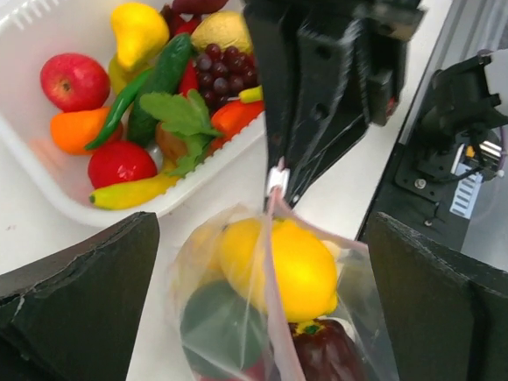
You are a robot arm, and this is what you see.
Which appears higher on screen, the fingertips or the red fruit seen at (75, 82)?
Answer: the red fruit seen at (75, 82)
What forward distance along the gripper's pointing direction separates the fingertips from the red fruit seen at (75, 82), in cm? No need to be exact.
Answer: 29cm
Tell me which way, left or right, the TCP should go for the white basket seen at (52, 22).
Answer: left
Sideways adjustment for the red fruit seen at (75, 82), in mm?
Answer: 226mm to the left
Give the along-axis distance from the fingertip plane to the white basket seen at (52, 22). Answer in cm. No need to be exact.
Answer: 33cm
